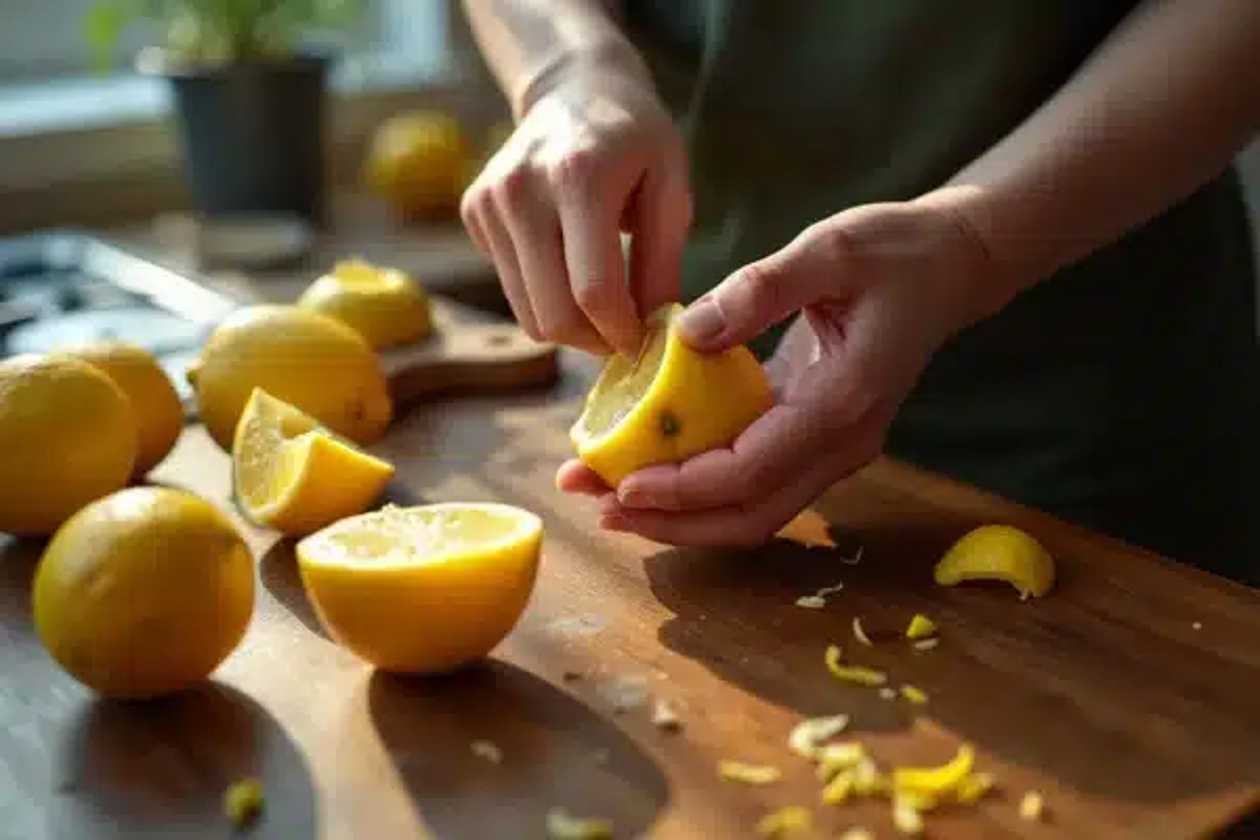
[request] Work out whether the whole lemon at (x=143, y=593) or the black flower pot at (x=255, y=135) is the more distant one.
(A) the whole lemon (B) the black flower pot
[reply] B
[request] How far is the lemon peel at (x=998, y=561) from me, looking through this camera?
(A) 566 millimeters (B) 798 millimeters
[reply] B
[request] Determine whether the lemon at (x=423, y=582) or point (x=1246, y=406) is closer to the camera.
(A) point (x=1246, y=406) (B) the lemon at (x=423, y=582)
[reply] B
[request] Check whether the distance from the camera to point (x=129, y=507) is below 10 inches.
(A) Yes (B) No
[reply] B
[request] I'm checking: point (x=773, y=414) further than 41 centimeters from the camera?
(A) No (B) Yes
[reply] B
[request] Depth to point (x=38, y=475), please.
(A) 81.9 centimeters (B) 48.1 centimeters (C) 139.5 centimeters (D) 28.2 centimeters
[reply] A
